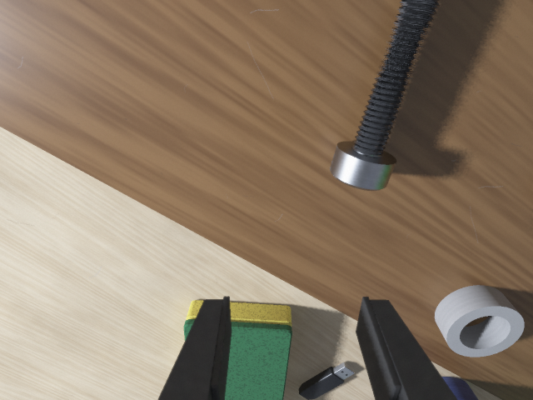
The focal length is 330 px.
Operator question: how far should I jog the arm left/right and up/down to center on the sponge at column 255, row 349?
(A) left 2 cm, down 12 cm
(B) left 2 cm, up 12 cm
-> (A)
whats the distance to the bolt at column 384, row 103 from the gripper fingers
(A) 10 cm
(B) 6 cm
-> (A)
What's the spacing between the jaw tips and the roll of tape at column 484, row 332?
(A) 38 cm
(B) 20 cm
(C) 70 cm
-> (B)
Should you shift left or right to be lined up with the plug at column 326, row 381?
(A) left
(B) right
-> (B)
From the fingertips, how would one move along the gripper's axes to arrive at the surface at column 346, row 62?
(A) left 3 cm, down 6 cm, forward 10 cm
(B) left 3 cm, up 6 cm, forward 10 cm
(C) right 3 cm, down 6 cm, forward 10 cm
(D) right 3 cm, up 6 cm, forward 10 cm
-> (D)
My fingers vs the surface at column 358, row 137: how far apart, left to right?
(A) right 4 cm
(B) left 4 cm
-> (A)
